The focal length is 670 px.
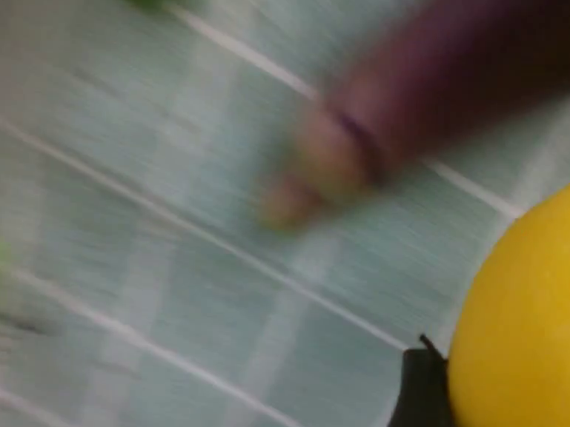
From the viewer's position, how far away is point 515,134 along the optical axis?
0.154m

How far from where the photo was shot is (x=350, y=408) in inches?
7.72

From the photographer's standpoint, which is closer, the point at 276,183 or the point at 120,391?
the point at 276,183

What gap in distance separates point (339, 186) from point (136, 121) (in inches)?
2.43

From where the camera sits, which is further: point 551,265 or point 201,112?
point 201,112

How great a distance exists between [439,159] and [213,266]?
7.1 centimetres

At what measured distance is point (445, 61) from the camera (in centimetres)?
12.1

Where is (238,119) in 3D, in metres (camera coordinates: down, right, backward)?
(-0.024, -0.012, -0.171)

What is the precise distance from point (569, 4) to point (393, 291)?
0.093 meters

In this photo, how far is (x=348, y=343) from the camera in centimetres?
18.8

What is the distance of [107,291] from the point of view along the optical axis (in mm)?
204

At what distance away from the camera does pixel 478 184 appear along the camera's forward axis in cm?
16.1

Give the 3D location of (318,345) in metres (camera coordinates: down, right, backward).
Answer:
(0.038, 0.010, -0.191)

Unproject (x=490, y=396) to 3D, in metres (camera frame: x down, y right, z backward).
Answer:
(0.024, 0.026, -0.083)

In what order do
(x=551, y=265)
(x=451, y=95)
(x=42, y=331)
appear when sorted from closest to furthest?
1. (x=551, y=265)
2. (x=451, y=95)
3. (x=42, y=331)

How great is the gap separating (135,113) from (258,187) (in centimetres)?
3.6

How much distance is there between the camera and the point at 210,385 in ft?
0.679

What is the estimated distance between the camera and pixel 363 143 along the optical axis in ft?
0.455

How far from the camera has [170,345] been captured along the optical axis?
0.205m

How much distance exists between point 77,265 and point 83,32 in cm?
6.8

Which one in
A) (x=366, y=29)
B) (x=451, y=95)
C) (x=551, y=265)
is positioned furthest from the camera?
(x=366, y=29)

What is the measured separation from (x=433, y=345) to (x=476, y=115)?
0.074 meters

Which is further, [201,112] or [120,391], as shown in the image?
[120,391]
